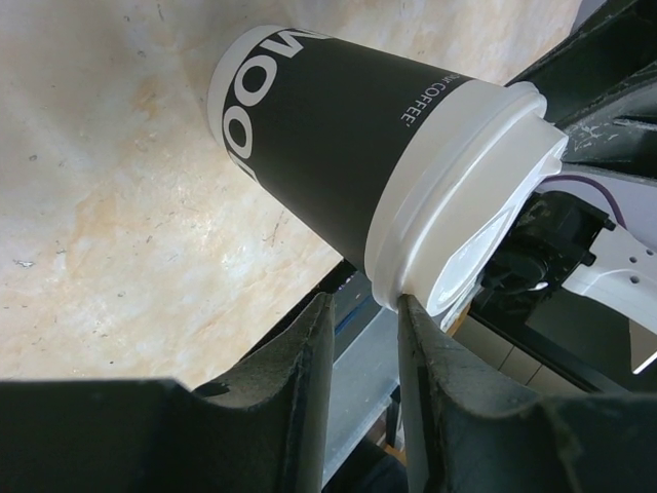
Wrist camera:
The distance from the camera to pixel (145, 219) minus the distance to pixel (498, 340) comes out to -387.1 cm.
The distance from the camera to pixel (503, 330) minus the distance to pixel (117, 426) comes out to 402.6 cm.
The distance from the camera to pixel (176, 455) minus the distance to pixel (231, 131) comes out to -14.1 cm.
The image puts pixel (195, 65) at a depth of 17.1 cm.
